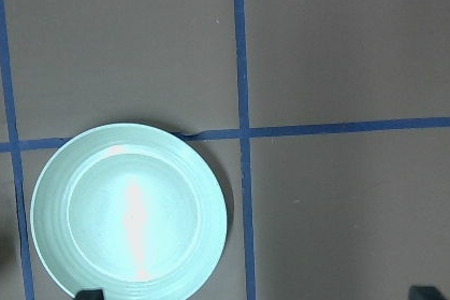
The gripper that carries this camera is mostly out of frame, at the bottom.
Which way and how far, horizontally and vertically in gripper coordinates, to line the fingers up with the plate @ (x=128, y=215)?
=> It's 11.4 centimeters to the left and 7.6 centimeters down.
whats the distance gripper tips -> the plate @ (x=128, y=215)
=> Close to 37.7 centimeters.
